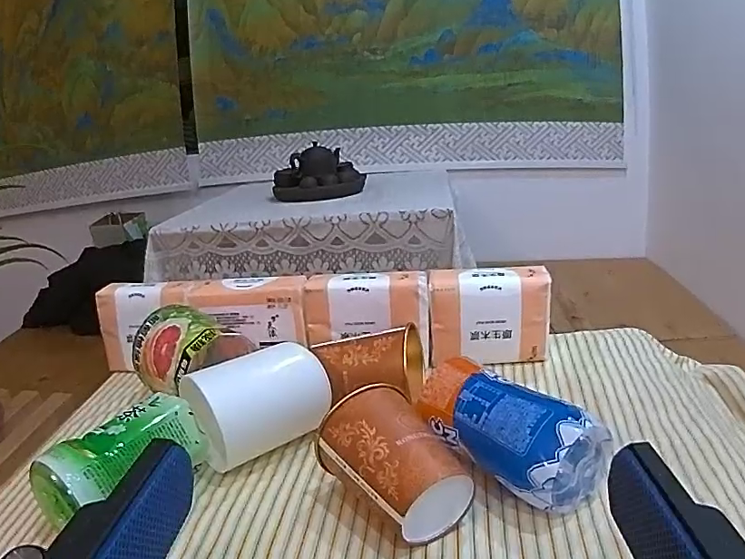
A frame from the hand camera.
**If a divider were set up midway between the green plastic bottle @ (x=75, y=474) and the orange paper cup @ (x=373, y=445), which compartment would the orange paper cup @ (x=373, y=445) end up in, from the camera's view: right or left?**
right

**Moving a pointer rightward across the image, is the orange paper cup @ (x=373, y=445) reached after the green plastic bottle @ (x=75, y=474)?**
yes

